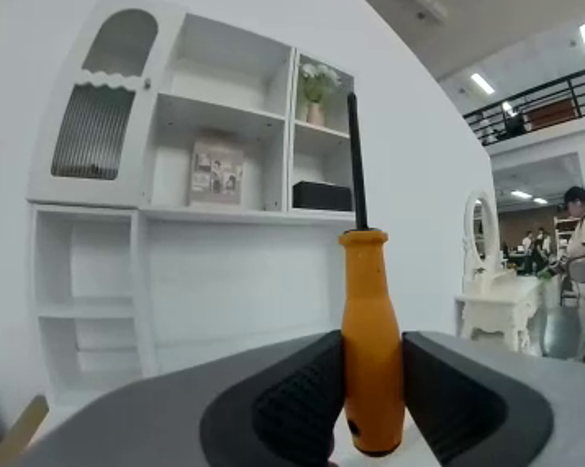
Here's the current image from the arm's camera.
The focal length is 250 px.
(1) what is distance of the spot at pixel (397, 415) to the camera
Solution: Around 0.10 m.
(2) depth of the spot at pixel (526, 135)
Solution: Around 2.54 m.
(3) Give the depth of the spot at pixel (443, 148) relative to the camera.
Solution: Around 1.50 m.
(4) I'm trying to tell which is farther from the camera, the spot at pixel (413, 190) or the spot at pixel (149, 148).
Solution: The spot at pixel (413, 190).
